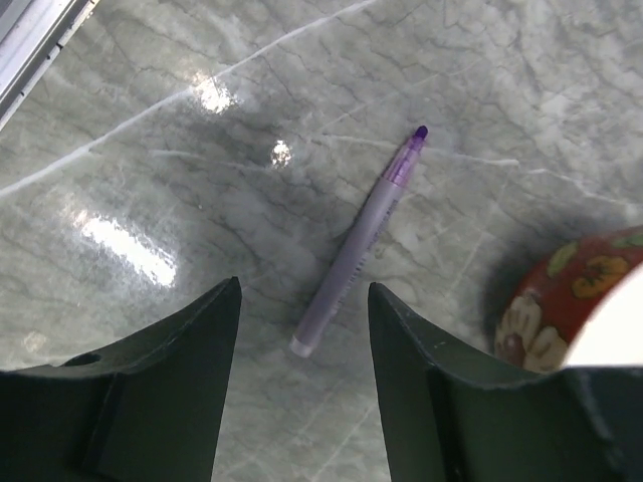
How much space is there between your fingertips and the pen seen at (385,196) (inches)?
2.0
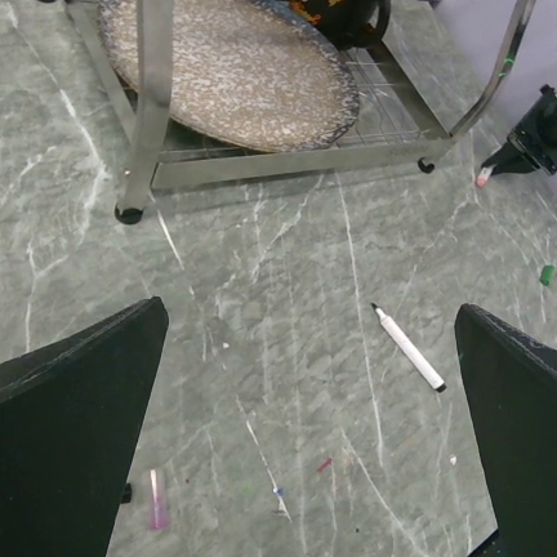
How much space is there between your fingertips and the white pen seen at (387,321) (inches)?
14.6
